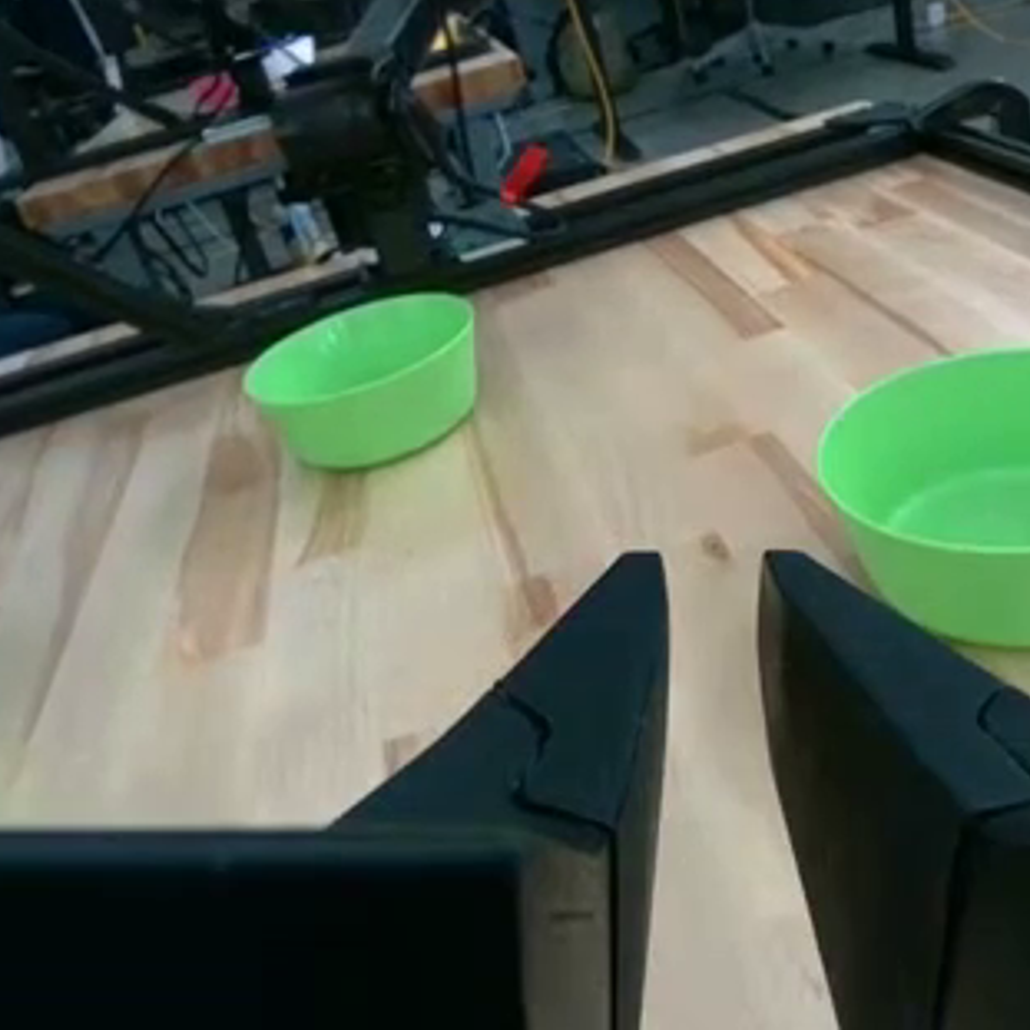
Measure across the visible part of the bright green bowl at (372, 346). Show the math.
Actual size ≈ 10.0 cm
Edge pixels: (269, 419), (473, 350)
Apparent size = √((473 - 269)² + (419 - 350)²) = 215 px
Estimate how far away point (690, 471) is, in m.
0.449
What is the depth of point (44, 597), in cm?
48.2
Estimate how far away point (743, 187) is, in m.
0.738
